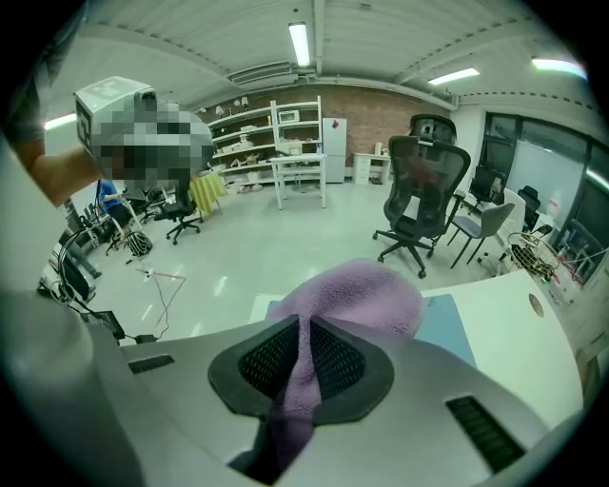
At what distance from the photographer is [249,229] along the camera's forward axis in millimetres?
1816

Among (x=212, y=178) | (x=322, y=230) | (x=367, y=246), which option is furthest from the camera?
(x=212, y=178)

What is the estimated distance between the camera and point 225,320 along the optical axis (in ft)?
2.882

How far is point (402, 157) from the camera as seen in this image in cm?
74.9

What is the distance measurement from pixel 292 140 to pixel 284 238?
266.0 centimetres

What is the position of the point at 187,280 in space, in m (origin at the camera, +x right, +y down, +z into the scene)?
(-1.145, 0.341, 1.162)

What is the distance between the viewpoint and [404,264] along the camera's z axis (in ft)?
3.863

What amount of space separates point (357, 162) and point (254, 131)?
254.0cm

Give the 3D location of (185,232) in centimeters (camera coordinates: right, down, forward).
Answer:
(-190.7, -20.7, 189.8)

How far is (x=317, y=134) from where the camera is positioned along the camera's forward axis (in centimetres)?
291.9

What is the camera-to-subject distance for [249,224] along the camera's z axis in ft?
6.322

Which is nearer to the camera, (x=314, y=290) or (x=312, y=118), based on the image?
(x=314, y=290)

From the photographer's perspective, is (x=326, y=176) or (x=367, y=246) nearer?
(x=367, y=246)

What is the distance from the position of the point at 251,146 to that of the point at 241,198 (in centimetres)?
141.8

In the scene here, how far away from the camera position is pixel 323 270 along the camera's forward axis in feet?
4.002

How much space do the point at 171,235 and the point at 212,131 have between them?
2.985 metres

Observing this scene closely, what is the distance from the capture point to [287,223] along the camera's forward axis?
1900mm

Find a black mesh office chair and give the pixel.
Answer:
(419, 180)
